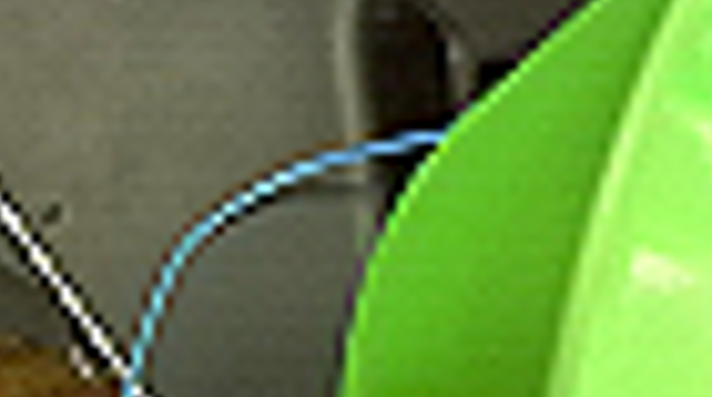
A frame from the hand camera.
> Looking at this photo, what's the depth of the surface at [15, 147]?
38 centimetres.
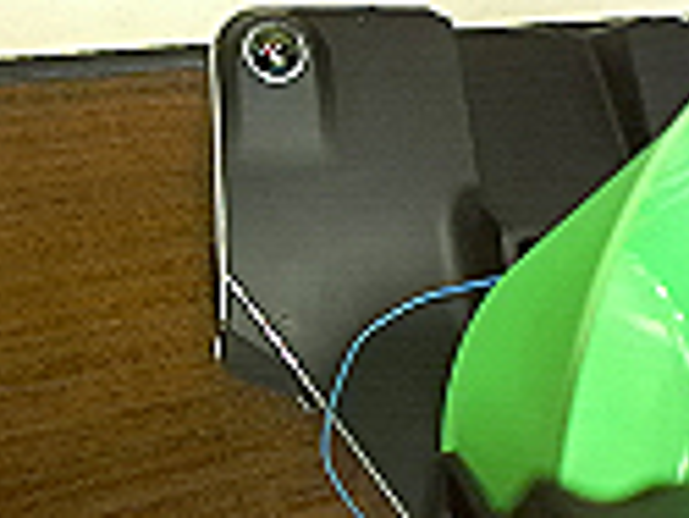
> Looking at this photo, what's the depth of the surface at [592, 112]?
51 centimetres.
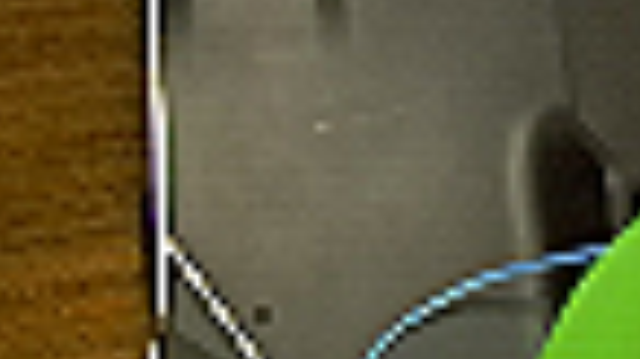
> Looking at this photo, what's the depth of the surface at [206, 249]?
40 centimetres.
